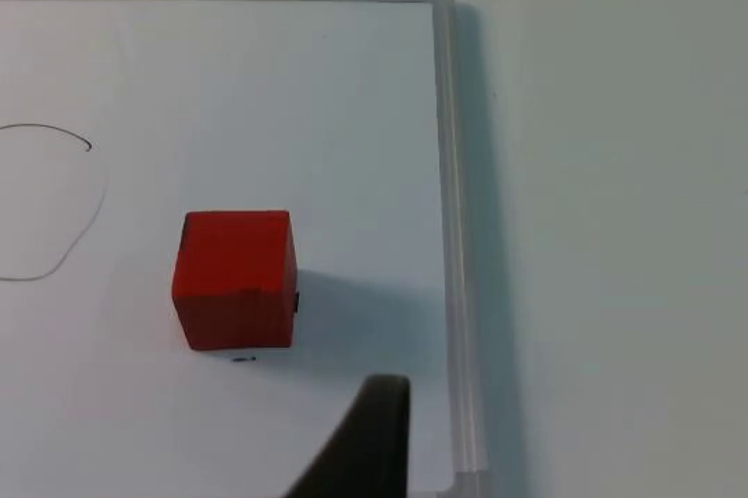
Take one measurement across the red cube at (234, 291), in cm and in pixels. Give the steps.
Physical span ≈ 6.6 cm
Opposite edges: (233, 212), (235, 349)
Span in pixels = √((235 - 233)² + (349 - 212)²) = 137 px
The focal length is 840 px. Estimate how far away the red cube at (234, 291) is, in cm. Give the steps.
Distance from the camera = focal length × physical span / span in pixels = 840 × 6.6 / 137 = 40.5 cm
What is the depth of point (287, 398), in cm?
40.4
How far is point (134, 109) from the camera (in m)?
0.530
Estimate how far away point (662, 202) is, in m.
0.499
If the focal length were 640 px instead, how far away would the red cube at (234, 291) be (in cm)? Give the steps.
Distance from the camera = focal length × physical span / span in pixels = 640 × 6.6 / 137 = 30.8 cm
